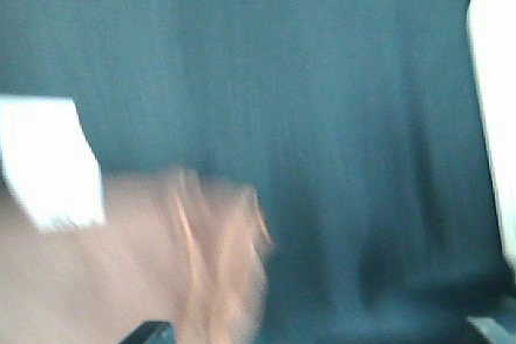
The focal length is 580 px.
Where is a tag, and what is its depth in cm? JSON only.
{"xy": [48, 161], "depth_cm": 22.8}
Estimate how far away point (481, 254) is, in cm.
41.0
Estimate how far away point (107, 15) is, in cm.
25.3
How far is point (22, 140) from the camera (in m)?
0.223
